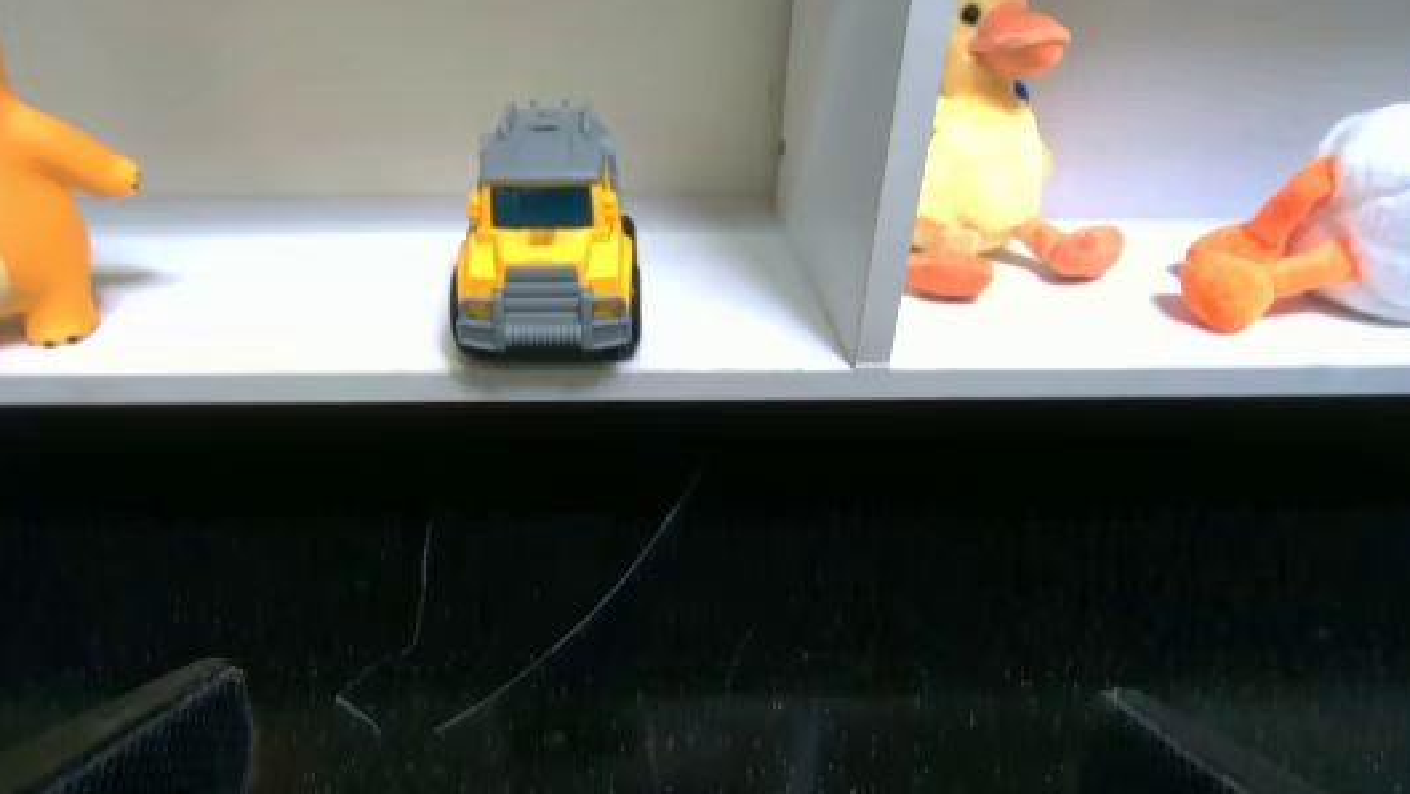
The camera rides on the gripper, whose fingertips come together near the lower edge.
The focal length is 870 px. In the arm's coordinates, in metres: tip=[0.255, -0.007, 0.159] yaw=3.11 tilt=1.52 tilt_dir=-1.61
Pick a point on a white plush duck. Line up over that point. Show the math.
White plush duck: pixel (1384, 201)
Spot straight below the gripper: below the picture
Offset right in the picture ≈ 0.250 m
Offset up in the picture ≈ 0.253 m
Picture right, in the arm's axes = (cos(yaw), sin(yaw)) = (cos(3.11), sin(3.11)) = (-1.000, 0.032)
Picture up, in the arm's axes = (-sin(yaw), cos(yaw)) = (-0.032, -1.000)
Move = offset right × picture right + offset up × picture up = 0.250 × (-1.000, 0.032) + 0.253 × (-0.032, -1.000) = (-0.258, -0.245) m
Goal = tip + move = (0.255, -0.007) + (-0.258, -0.245) = (-0.003, -0.252) m
Distance to move = √((-0.258)² + (-0.245)²) = 0.356 m
Already lined up (within 0.02 m)? 0.356 ≥ 0.02, so no
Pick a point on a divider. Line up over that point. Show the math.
Divider: pixel (854, 169)
Spot straight below the gripper: below the picture
Offset right in the picture ≈ 0.064 m
Offset up in the picture ≈ 0.239 m
Picture right, in the arm's axes = (cos(yaw), sin(yaw)) = (cos(3.11), sin(3.11)) = (-1.000, 0.032)
Picture up, in the arm's axes = (-sin(yaw), cos(yaw)) = (-0.032, -1.000)
Move = offset right × picture right + offset up × picture up = 0.064 × (-1.000, 0.032) + 0.239 × (-0.032, -1.000) = (-0.072, -0.237) m
Goal = tip + move = (0.255, -0.007) + (-0.072, -0.237) = (0.183, -0.244) m
Distance to move = √((-0.072)² + (-0.237)²) = 0.248 m
Already lined up (within 0.02 m)? 0.248 ≥ 0.02, so no
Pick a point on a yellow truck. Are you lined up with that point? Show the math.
Yellow truck: pixel (550, 230)
Spot straight below the gripper: below the picture
Offset right in the picture ≈ -0.036 m
Offset up in the picture ≈ 0.215 m
Picture right, in the arm's axes = (cos(yaw), sin(yaw)) = (cos(3.11), sin(3.11)) = (-1.000, 0.032)
Picture up, in the arm's axes = (-sin(yaw), cos(yaw)) = (-0.032, -1.000)
Move = offset right × picture right + offset up × picture up = -0.036 × (-1.000, 0.032) + 0.215 × (-0.032, -1.000) = (0.029, -0.216) m
Goal = tip + move = (0.255, -0.007) + (0.029, -0.216) = (0.284, -0.223) m
Distance to move = √(0.029² + (-0.216)²) = 0.218 m
Lined up (within 0.02 m)? 0.218 ≥ 0.02, so no
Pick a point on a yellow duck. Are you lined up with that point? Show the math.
Yellow duck: pixel (998, 131)
Spot straight below the gripper: below the picture
Offset right in the picture ≈ 0.131 m
Offset up in the picture ≈ 0.300 m
Picture right, in the arm's axes = (cos(yaw), sin(yaw)) = (cos(3.11), sin(3.11)) = (-1.000, 0.032)
Picture up, in the arm's axes = (-sin(yaw), cos(yaw)) = (-0.032, -1.000)
Move = offset right × picture right + offset up × picture up = 0.131 × (-1.000, 0.032) + 0.300 × (-0.032, -1.000) = (-0.141, -0.296) m
Goal = tip + move = (0.255, -0.007) + (-0.141, -0.296) = (0.114, -0.303) m
Distance to move = √((-0.141)² + (-0.296)²) = 0.328 m
Lined up (within 0.02 m)? 0.328 ≥ 0.02, so no
